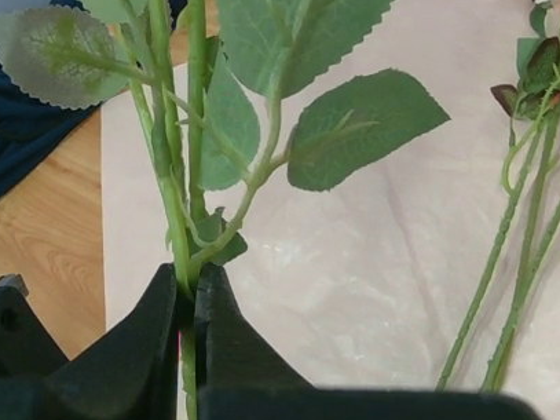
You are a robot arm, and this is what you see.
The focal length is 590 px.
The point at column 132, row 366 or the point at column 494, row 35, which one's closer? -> The point at column 132, row 366
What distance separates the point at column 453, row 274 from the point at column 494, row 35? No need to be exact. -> 21cm
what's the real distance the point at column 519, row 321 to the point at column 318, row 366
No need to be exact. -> 13cm
